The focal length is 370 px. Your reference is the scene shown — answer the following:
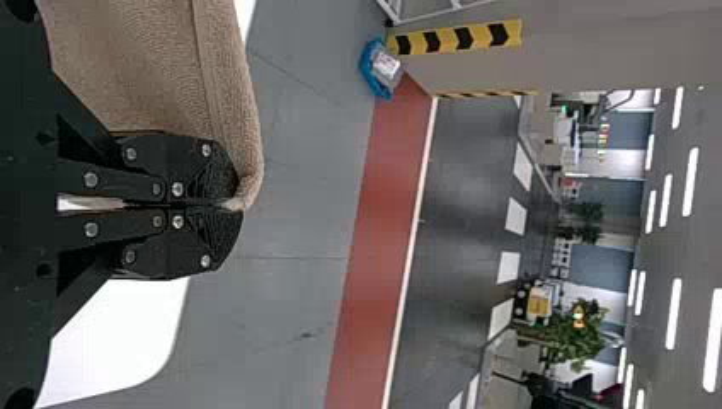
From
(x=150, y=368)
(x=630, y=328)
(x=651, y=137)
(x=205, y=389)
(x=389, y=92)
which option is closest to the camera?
(x=150, y=368)

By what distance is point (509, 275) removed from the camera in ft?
22.988

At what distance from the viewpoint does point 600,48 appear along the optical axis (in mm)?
1874

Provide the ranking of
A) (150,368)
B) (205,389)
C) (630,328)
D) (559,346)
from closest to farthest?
(150,368), (205,389), (559,346), (630,328)

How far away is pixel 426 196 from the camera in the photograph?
3.144m

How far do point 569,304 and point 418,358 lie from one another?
463.93 inches

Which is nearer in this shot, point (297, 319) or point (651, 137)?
point (297, 319)

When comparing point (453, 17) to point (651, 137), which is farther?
point (651, 137)

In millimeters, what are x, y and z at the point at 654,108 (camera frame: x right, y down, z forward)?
(9141, -3005, 11616)

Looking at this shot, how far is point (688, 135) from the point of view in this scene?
291.73 inches

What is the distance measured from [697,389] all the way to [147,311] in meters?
6.771

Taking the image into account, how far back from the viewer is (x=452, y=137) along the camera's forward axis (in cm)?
351.9

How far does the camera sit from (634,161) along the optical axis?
11.924 meters

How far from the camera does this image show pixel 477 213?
15.094 ft

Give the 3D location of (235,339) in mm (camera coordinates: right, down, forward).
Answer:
(-552, 578, 1553)

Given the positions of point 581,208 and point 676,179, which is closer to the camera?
point 676,179

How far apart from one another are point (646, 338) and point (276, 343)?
9803mm

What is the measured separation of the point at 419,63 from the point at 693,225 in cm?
638.7

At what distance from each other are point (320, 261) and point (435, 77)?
1.501 m

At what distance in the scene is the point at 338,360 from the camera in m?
2.261

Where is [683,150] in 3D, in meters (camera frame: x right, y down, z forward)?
(6.600, -1.085, 7.624)

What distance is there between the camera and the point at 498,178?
5338mm

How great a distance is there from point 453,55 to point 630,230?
1305.1 centimetres
